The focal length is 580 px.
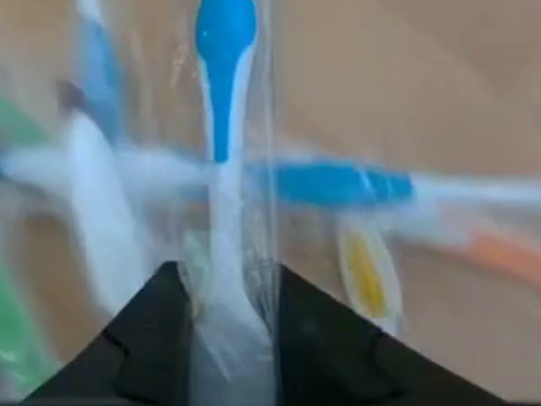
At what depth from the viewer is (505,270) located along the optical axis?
0.179 m

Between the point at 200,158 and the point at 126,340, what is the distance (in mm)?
100

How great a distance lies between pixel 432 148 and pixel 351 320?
0.369 ft

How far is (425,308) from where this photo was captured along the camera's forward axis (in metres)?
0.173

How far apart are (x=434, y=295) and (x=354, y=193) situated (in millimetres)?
36

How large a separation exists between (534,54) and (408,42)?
38 millimetres

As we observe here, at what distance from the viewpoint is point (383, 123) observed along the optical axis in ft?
0.599

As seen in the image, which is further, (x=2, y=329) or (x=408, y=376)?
(x=2, y=329)

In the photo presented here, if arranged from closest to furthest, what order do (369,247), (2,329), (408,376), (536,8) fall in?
(408,376) → (2,329) → (369,247) → (536,8)

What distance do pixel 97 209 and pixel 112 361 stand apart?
8.5 cm

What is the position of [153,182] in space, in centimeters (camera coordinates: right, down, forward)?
(-3.1, -0.5, 15.0)

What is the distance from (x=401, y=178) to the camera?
0.179 meters

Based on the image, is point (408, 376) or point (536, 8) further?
point (536, 8)

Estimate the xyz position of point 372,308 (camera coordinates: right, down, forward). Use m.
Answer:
(0.027, 0.029, 0.171)

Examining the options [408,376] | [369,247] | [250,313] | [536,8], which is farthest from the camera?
[536,8]

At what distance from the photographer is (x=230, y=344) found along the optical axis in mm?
83

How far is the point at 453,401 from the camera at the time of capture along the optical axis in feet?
0.205

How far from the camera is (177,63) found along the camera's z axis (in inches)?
6.97

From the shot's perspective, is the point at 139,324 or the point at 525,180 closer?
the point at 139,324

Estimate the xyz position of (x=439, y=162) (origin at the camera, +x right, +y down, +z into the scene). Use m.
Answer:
(0.048, -0.012, 0.182)

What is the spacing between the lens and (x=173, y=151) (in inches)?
6.53

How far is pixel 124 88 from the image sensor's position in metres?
0.173

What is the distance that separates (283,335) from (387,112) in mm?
115
